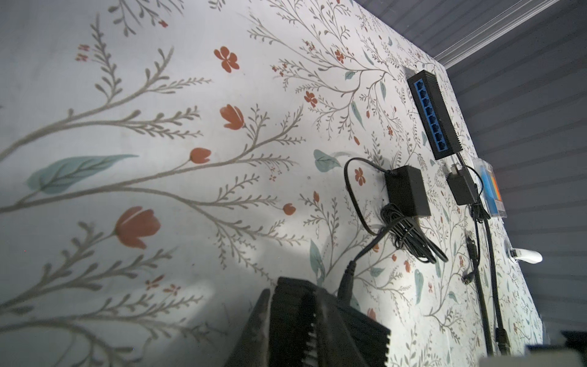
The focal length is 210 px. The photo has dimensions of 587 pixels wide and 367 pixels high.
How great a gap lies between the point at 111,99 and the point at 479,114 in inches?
32.18

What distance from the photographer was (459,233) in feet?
1.085

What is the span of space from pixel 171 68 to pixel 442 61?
79.7cm

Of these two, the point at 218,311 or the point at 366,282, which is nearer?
the point at 218,311

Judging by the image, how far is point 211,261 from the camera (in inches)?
3.97

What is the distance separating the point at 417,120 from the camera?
0.342 m

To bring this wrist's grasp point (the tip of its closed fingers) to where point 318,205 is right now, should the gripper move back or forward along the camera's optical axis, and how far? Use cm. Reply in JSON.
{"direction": "forward", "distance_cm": 6.1}

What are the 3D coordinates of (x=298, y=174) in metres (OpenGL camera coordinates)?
(0.003, 0.006, -0.150)

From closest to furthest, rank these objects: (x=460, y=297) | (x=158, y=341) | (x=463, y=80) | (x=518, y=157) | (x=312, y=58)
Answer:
(x=158, y=341) < (x=312, y=58) < (x=460, y=297) < (x=518, y=157) < (x=463, y=80)

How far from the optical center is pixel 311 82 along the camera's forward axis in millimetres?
187

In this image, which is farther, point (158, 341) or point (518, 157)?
point (518, 157)

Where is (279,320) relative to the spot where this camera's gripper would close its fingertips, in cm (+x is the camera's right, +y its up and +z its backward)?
(-0.6, -1.1, -0.5)

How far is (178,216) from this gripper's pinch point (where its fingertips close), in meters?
0.065

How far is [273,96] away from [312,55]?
0.078 m

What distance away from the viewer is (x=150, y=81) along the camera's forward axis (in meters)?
0.104

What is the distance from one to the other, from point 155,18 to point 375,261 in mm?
220

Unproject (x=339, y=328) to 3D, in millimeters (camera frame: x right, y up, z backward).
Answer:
(15, -46, -69)

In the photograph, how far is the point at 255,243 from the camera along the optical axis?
117mm

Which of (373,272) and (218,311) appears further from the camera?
(373,272)

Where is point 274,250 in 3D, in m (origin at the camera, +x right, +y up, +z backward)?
(-0.012, -0.037, -0.123)

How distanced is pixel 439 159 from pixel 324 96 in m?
0.287

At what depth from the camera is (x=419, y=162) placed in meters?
0.300

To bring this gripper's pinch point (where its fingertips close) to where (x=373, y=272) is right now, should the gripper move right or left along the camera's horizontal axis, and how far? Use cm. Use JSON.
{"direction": "right", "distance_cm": 6.8}

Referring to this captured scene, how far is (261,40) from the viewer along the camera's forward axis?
0.161 m

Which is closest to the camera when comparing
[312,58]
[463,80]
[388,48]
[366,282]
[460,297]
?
[366,282]

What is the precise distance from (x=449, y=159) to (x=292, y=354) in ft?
1.483

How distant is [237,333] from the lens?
0.100 m
